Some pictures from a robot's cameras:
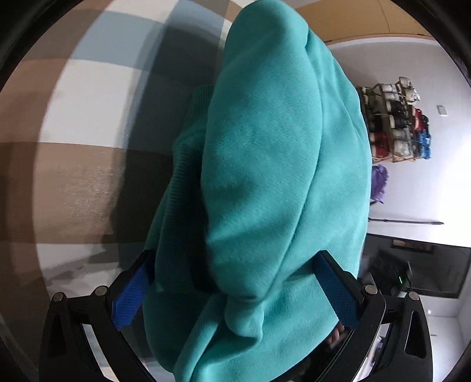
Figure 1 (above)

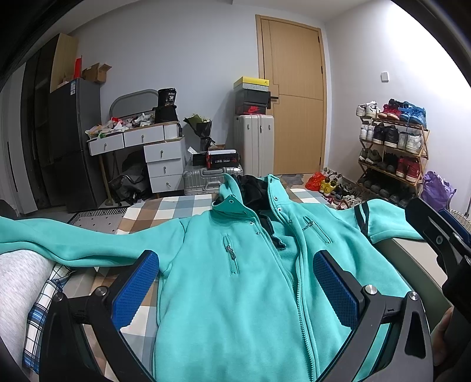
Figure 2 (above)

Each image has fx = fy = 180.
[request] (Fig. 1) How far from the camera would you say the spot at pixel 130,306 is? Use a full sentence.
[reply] The spot at pixel 130,306 has a depth from the camera of 6.4 centimeters.
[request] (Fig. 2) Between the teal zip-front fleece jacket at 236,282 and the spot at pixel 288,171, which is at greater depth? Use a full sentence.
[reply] Measured from the camera, the farther of the teal zip-front fleece jacket at 236,282 and the spot at pixel 288,171 is the spot at pixel 288,171.
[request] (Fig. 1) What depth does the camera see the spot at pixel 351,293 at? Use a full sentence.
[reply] The scene depth at the spot at pixel 351,293 is 6.2 centimeters.
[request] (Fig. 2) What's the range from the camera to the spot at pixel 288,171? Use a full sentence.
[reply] The depth of the spot at pixel 288,171 is 162.4 centimeters.
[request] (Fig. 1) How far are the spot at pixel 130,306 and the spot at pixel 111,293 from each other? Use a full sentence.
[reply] As the crow flies, the spot at pixel 130,306 to the spot at pixel 111,293 is 1.2 centimeters.
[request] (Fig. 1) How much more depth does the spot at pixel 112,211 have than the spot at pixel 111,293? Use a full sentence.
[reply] The spot at pixel 112,211 is farther from the camera than the spot at pixel 111,293 by 3.9 centimeters.
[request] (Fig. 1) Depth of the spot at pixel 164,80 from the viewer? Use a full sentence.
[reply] The spot at pixel 164,80 has a depth from the camera of 11.3 centimeters.
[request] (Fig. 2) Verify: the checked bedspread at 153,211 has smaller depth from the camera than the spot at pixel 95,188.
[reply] Yes.
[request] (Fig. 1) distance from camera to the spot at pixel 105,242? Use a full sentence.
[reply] The estimated depth of the spot at pixel 105,242 from the camera is 9.3 centimeters.
